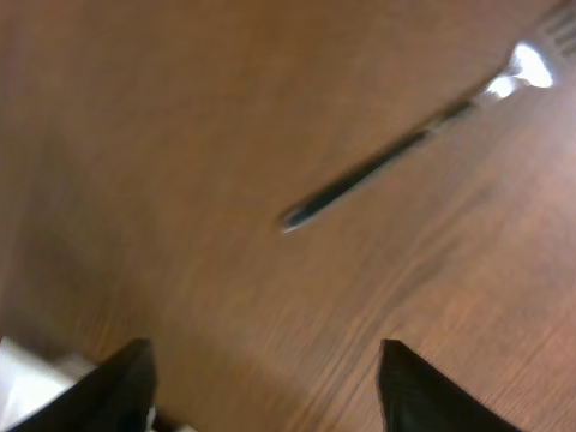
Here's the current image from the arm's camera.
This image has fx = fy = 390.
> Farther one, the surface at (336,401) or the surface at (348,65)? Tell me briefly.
The surface at (336,401) is deeper.
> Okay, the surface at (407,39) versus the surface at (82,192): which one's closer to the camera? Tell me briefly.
The surface at (407,39).
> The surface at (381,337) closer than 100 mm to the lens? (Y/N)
N
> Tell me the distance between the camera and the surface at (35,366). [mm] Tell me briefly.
About 242 mm from the camera.
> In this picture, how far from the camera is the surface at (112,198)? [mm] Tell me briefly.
It's about 262 mm away.
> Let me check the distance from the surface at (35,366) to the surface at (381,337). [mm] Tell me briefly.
225 mm
